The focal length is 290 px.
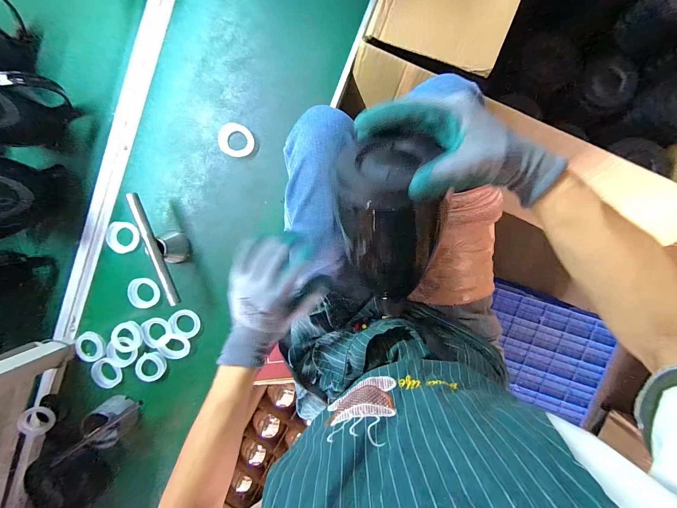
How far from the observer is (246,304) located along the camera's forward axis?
0.36 m

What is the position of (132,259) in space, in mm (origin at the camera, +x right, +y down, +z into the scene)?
(-399, 11, 564)

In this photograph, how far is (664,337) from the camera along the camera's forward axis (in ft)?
0.83

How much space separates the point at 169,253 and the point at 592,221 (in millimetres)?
593

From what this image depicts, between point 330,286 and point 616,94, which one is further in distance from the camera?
point 616,94

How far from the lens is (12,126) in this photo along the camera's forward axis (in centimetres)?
50.9

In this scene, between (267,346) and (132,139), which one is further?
(132,139)

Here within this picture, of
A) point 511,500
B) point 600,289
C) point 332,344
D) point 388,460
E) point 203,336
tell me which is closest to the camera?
point 511,500

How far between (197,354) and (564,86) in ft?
3.11

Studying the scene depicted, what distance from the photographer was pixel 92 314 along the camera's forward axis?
59.0cm

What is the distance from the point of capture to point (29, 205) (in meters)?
0.56

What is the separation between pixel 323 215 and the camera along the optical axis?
1.351ft

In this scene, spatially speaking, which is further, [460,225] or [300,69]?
[300,69]

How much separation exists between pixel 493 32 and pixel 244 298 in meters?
0.54

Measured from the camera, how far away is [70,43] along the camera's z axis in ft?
1.78

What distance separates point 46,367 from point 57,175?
0.39 metres

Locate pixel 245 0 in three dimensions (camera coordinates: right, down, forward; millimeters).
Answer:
(-162, -443, 507)

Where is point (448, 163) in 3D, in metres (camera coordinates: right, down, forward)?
(0.093, -0.076, 0.245)

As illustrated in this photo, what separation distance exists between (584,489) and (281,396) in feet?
2.61

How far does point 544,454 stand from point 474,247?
0.26 meters

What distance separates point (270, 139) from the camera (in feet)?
1.71

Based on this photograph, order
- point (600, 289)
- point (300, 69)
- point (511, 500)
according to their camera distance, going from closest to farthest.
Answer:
1. point (511, 500)
2. point (600, 289)
3. point (300, 69)

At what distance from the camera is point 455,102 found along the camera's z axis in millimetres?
263
